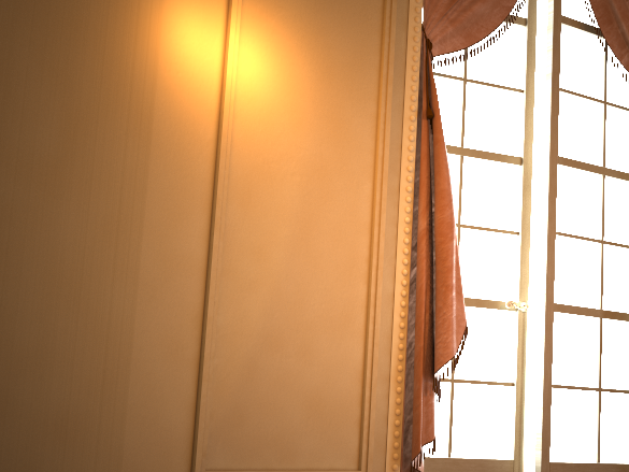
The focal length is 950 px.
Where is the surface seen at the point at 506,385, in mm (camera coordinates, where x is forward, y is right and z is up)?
(3812, 783, -609)

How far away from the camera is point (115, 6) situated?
9.27 feet

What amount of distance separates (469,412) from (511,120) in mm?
1242

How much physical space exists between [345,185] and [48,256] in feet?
3.77

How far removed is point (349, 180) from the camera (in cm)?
339

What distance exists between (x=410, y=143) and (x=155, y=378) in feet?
4.38

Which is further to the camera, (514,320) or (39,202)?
(514,320)

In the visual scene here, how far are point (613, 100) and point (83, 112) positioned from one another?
2.43 metres

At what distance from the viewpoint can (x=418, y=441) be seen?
10.8 ft

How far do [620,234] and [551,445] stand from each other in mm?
987

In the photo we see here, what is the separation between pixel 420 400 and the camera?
10.9ft

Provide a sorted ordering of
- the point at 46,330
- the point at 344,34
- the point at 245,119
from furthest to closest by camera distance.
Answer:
the point at 344,34 → the point at 245,119 → the point at 46,330

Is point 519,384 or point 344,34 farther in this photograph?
point 519,384

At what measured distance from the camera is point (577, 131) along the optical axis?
4.01 meters

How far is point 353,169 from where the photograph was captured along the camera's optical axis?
3.40 m

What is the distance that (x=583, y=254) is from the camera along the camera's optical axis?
12.9 ft

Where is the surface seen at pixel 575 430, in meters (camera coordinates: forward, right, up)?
(3.79, 1.07, -0.80)

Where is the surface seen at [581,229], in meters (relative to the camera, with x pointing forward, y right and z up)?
(3.95, 1.12, 0.03)

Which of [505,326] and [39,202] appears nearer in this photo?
[39,202]

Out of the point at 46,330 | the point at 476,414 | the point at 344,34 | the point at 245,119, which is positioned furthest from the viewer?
the point at 476,414

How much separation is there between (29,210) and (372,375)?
1.33 meters

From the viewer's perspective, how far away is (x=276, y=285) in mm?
3155

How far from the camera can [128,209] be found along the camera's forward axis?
280 centimetres
